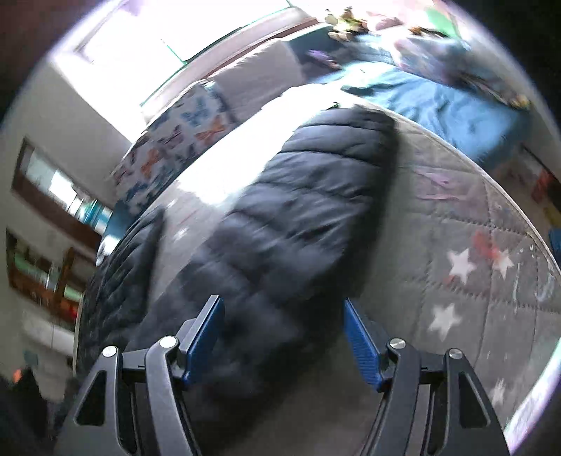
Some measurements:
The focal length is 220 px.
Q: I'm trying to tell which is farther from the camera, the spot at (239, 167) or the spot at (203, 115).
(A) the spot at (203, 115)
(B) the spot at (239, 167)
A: A
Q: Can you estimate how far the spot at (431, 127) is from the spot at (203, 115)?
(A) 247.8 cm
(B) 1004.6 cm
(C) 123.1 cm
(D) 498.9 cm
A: C
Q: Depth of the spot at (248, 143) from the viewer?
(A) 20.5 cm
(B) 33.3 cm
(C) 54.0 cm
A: B
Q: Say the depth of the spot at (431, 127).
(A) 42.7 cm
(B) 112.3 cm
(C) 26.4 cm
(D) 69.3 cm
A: A
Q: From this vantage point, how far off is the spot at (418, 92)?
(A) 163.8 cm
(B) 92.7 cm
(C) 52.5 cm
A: C
